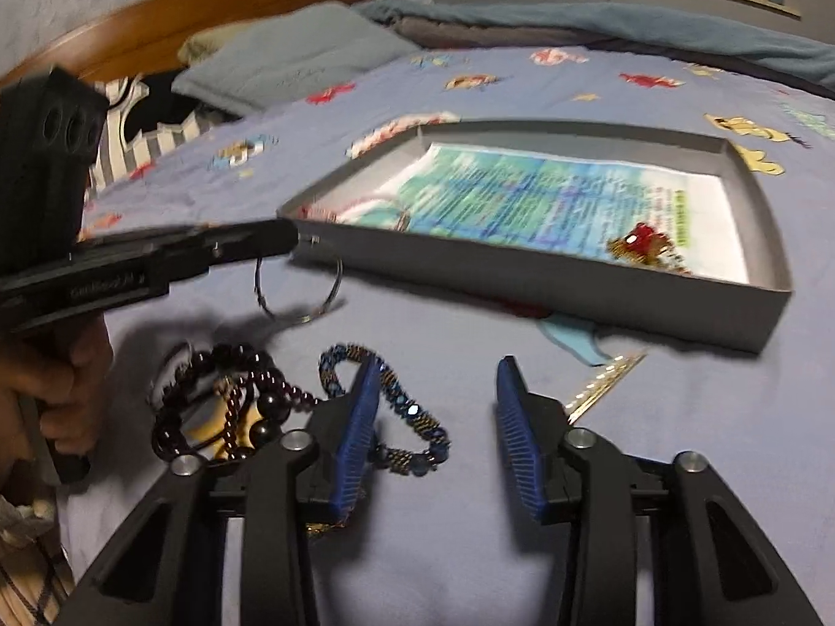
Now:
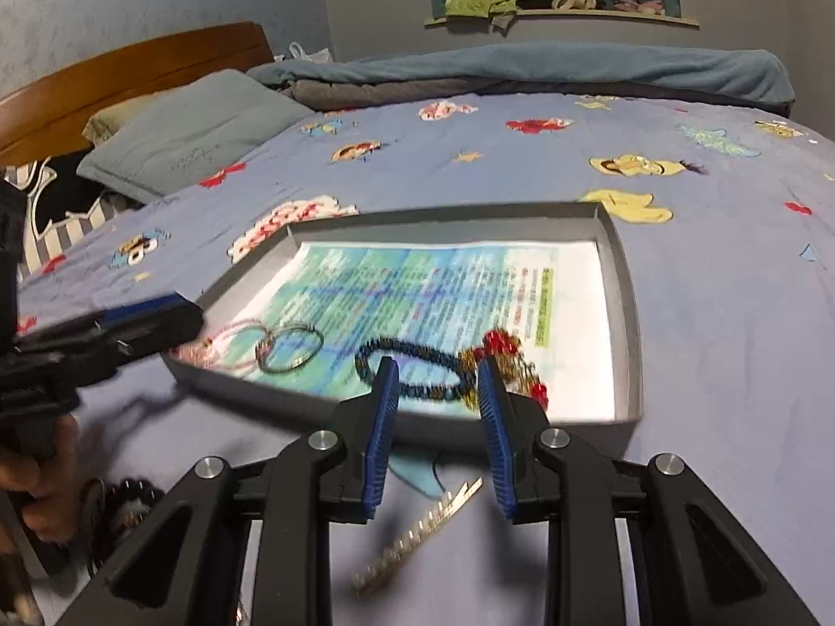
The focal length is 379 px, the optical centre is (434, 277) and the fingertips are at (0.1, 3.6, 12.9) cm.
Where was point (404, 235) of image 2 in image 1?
[540, 146]
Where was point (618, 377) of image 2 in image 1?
[753, 273]
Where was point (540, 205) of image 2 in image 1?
[673, 134]
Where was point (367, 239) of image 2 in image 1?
[502, 145]
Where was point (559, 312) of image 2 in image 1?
[695, 223]
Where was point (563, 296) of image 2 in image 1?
[697, 211]
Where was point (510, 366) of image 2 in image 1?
[661, 255]
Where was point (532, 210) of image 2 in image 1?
[666, 137]
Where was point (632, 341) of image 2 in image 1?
[771, 239]
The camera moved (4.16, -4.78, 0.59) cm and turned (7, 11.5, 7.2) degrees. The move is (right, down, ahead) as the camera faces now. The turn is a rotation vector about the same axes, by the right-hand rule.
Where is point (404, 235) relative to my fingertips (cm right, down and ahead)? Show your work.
Same point in image 1: (540, 146)
Lens distortion: too large to triangulate
Estimated depth ≈ 32.7 cm
Right of the camera = (x - centre x) · depth / focal length = (404 - 434) · 32.7 / 379 = -2.6 cm
Down from the camera = (y - centre y) · depth / focal length = (235 - 277) · 32.7 / 379 = -3.6 cm
From the fingertips = (right, down, depth) - fingertips = (-2.6, -3.6, 32.7) - (0.1, 3.6, 12.9) = (-2.7, -7.2, 19.8) cm
Between the fingers? no
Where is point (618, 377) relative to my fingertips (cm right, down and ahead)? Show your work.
Same point in image 1: (753, 273)
Lens distortion: too large to triangulate
Estimated depth ≈ 16.5 cm
Right of the camera ≈ 9.0 cm
Down from the camera ≈ 4.9 cm
From the fingertips = (right, down, depth) - fingertips = (9.0, 4.9, 16.5) - (0.1, 3.6, 12.9) = (8.9, 1.3, 3.6) cm
Between the fingers? no
